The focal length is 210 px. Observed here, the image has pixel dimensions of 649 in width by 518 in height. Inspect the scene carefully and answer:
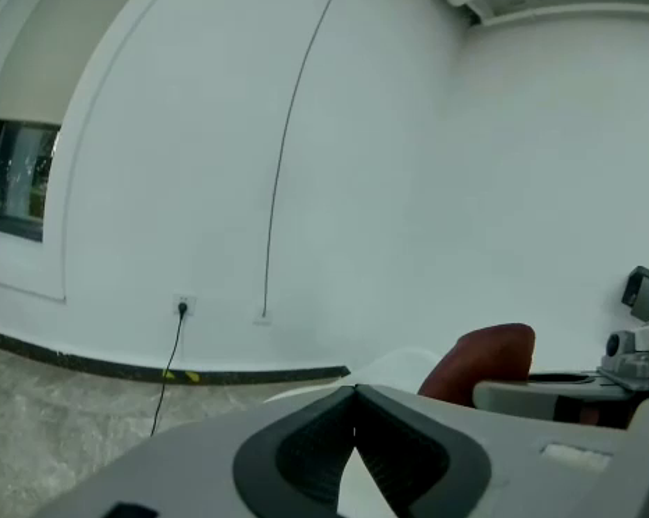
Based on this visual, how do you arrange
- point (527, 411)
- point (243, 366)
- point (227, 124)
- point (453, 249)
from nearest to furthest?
point (527, 411), point (227, 124), point (453, 249), point (243, 366)

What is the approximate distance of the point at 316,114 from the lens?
79.4 cm

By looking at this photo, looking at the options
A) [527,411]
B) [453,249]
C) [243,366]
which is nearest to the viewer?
[527,411]

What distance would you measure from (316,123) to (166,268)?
32.13 inches

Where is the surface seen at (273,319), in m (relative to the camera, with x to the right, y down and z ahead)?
(-0.241, 0.278, 0.954)

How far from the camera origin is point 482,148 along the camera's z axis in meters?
0.77

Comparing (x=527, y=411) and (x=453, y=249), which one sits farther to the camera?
(x=453, y=249)

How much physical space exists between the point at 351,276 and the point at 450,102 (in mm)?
1181

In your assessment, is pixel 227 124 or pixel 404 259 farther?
pixel 404 259

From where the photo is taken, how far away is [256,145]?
75.0 centimetres

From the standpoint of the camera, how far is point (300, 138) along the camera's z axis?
800 millimetres

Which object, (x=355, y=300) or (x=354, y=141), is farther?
(x=355, y=300)

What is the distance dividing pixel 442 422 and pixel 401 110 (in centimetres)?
124.6

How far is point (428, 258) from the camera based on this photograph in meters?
0.92

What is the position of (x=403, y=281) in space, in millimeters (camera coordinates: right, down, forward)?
(399, 115, 1013)

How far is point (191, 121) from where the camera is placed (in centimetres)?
63.7

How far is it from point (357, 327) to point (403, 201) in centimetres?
76.2

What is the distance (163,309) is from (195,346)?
21.2 centimetres

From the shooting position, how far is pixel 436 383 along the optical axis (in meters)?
0.14

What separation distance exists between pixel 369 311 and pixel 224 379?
84.3 cm

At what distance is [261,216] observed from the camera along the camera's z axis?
2.709ft

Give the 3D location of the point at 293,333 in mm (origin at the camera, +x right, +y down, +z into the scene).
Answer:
(-162, 368, 1011)

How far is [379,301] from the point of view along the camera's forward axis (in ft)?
3.68
